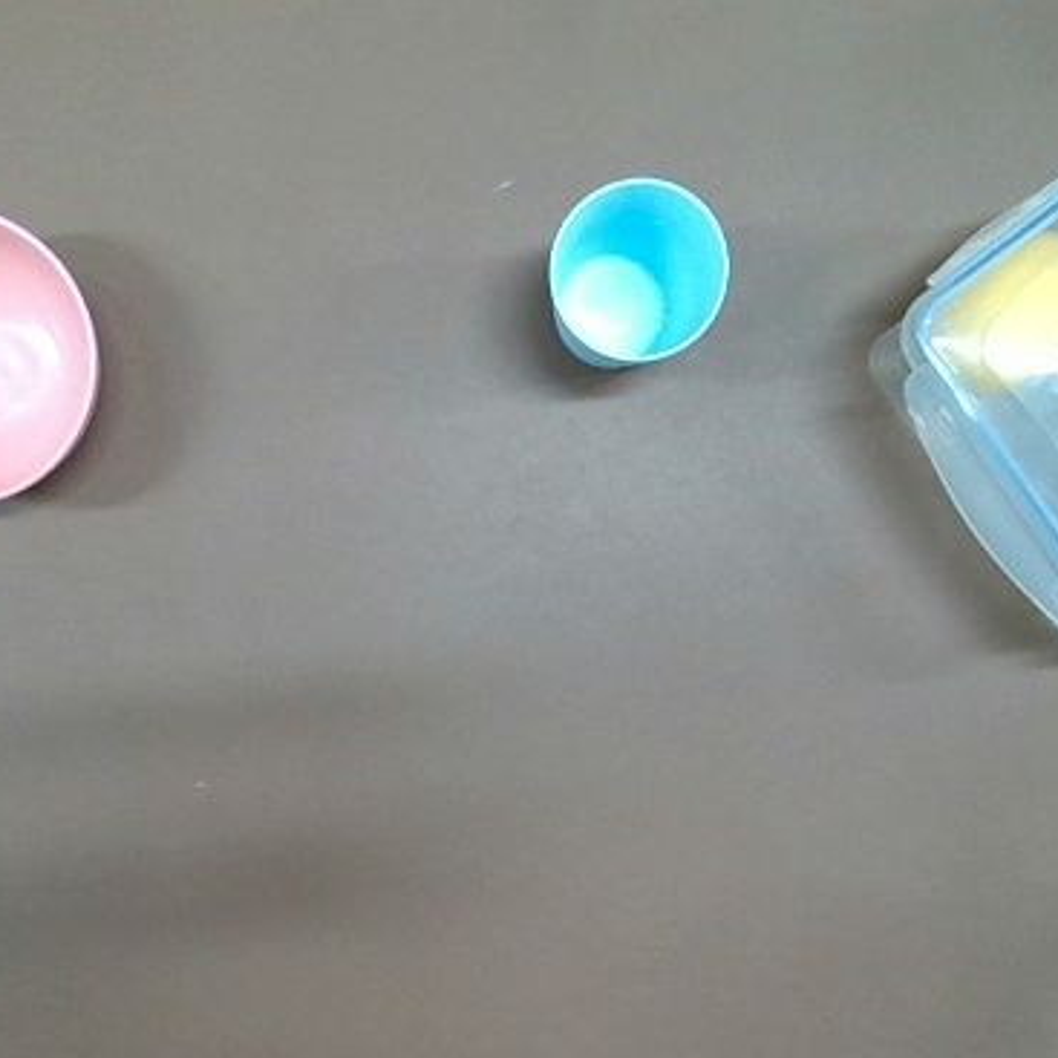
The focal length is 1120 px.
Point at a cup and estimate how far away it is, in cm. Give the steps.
Pixel: (638, 272)
Edges: (638, 180), (638, 364)
Size in pixels = 364 - 180 = 184 px
Physical size ≈ 8.4 cm
Distance from the camera = focal length × physical size / size in pixels = 1120 × 8.4 / 184 = 51.1 cm
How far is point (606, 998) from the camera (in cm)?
60.0
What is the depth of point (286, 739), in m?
0.58
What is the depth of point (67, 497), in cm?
56.9
